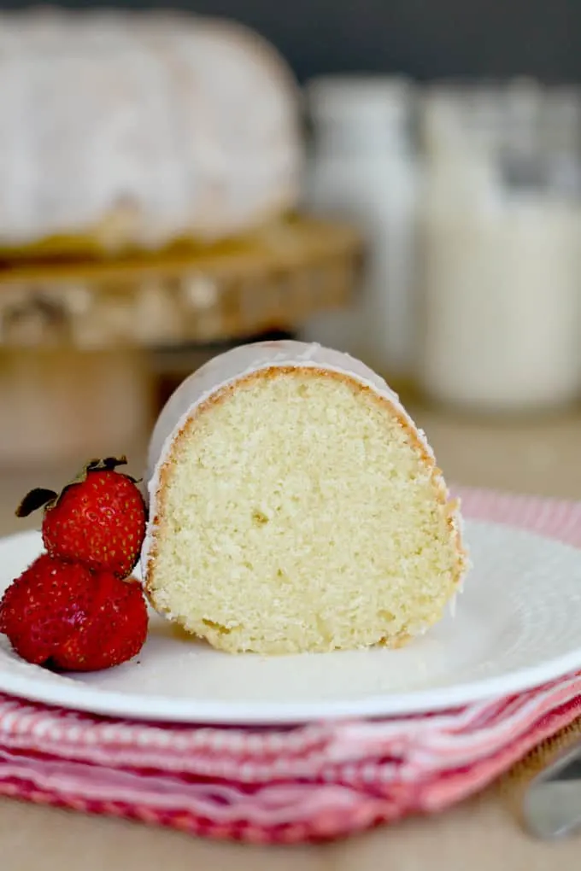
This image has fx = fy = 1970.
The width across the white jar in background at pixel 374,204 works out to 5 cm.
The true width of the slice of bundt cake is 8 cm.
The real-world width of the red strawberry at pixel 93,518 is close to 3 cm.
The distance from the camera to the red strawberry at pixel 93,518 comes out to 50 cm.
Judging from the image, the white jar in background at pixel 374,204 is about 15 cm long.
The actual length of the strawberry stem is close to 3 cm.
